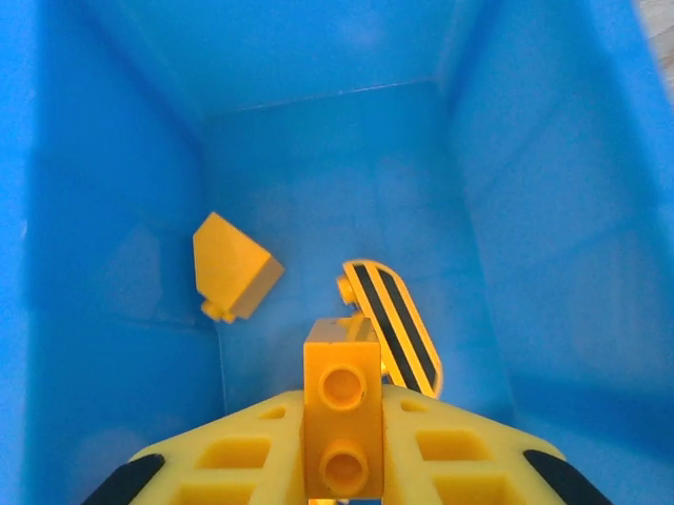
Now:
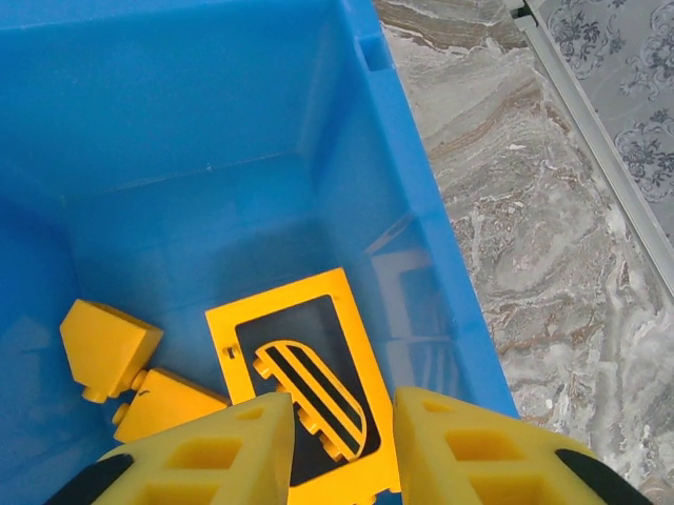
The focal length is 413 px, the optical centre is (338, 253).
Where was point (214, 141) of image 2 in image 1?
[350, 53]
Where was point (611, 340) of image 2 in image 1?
out of view
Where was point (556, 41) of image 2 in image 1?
out of view
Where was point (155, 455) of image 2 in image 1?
on the gripper
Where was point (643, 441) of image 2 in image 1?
out of view
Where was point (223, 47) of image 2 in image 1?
out of view
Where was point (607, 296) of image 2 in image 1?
out of view
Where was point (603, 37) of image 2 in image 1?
out of view
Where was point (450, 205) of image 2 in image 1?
hidden
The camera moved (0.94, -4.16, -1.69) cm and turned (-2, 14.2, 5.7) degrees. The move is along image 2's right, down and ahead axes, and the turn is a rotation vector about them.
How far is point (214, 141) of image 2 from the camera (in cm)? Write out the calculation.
Match in image 1: (350, 53)
Lens distortion: small
Without the rotation = (350, 53) rotated by (2, -14.2, -5.7) degrees = (224, 33)
Disparity in y = 33 - 141 = -108 px
Pixels from centre = 33 - 253 = -220 px
Depth = (focal length · move down - pixels from centre · move ahead) / disparity = (413 · (-4.16) - (-220) · (-1.69)) / (-108) = (-1718.08 - 371.8) / (-108) = -2089.88 / (-108) = 19.4 cm
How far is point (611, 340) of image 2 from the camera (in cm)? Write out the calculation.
Match in image 1: out of view, so can't triangulate
Depth ≈ 24.6 cm
